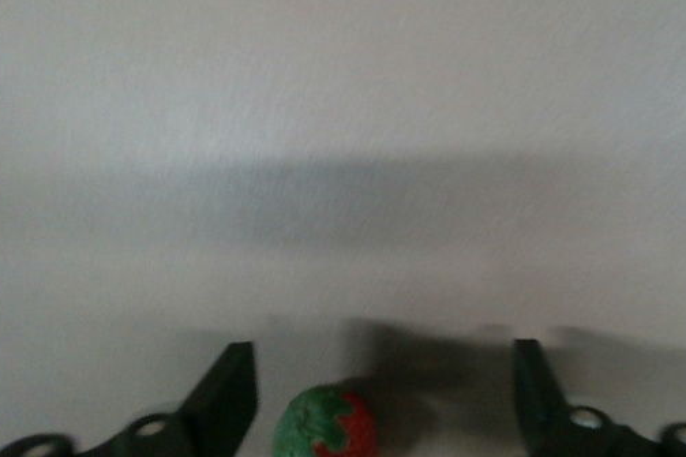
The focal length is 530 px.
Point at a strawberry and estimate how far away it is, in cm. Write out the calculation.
Position in the image: (326, 431)
Endpoints: (273, 437), (375, 437)
Apparent size = 375 - 273 = 102 px
Actual size ~ 3.1 cm
Distance from the camera = focal length * actual size / apparent size = 530 * 3.1 / 102 = 16.1 cm
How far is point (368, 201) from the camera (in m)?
0.173
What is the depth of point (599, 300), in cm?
15.5
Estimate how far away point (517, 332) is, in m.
0.161
